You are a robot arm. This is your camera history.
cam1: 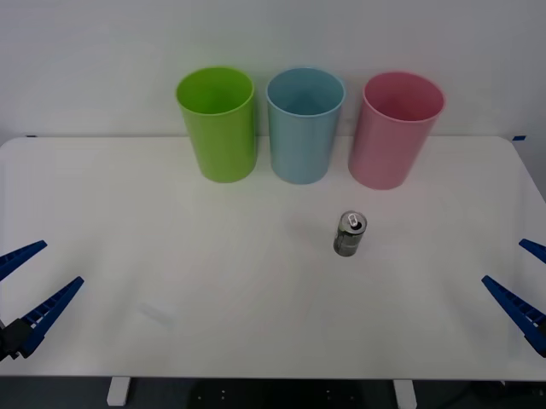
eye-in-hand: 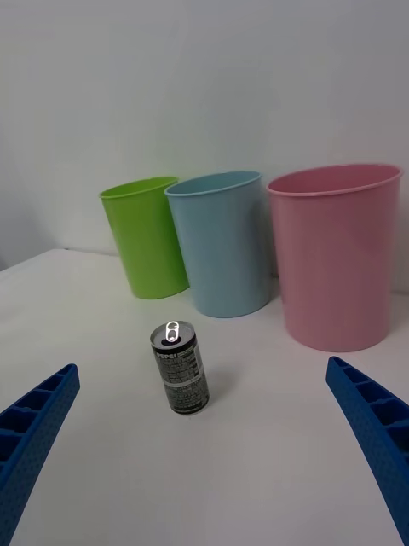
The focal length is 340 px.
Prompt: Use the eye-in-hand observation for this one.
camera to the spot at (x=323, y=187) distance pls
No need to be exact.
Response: 50 cm

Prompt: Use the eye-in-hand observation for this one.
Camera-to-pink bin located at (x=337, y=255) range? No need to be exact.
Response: 40 cm

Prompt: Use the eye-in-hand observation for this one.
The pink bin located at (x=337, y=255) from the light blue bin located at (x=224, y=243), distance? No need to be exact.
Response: 18 cm

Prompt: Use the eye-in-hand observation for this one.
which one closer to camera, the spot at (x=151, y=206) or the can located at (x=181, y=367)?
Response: The can located at (x=181, y=367)

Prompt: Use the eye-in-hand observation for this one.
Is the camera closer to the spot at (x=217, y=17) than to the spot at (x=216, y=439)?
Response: No

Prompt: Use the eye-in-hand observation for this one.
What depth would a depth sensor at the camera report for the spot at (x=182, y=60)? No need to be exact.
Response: 60 cm

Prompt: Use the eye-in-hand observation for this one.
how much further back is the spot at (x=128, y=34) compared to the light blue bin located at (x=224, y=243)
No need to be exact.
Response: 11 cm

